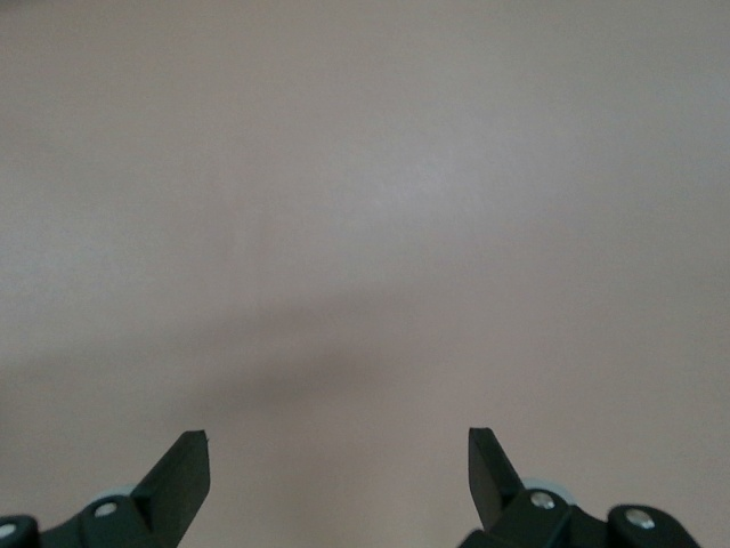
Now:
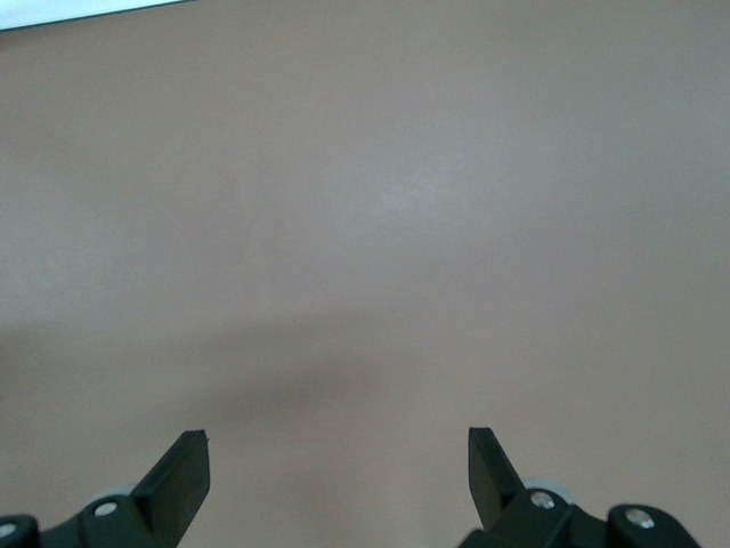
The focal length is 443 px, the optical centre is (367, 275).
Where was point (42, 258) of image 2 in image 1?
[4, 262]
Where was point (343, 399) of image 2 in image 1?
[340, 411]
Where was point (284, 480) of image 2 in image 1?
[277, 500]
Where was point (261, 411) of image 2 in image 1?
[250, 426]
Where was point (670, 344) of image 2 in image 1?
[705, 346]
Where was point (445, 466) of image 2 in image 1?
[453, 483]
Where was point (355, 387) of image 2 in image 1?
[353, 399]
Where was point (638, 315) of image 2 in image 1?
[668, 315]
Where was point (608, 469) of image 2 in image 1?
[635, 486]
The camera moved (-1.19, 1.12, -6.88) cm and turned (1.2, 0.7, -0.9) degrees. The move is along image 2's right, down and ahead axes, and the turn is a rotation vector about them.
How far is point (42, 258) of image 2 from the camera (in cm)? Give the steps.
In image 1: (4, 262)
Lens distortion: small
With the camera's turn undone = (4, 262) rotated by (-1.2, -0.7, 0.9) degrees = (-5, 265)
Parallax in x = -5 - 42 = -47 px
Pixels from centre = -5 - 367 = -372 px
Depth = (focal length * move right - pixels from centre * move ahead) / parallax = (443 * (-1.19) - (-372) * (-6.88)) / (-47) = (-527.17 - 2559.36) / (-47) = -3086.53 / (-47) = 65.7 cm
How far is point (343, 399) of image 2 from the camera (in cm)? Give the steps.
In image 1: (340, 411)
Lens distortion: small
With the camera's turn undone = (340, 411) rotated by (-1.2, -0.7, 0.9) degrees = (332, 421)
Parallax in y = 421 - 399 = 22 px
Pixels from centre = 421 - 275 = 146 px
Depth = (focal length * move down - pixels from centre * move ahead) / parallax = (443 * 1.12 - 146 * (-6.88)) / 22 = (496.16 - (-1004.48)) / 22 = 1500.64 / 22 = 68.2 cm
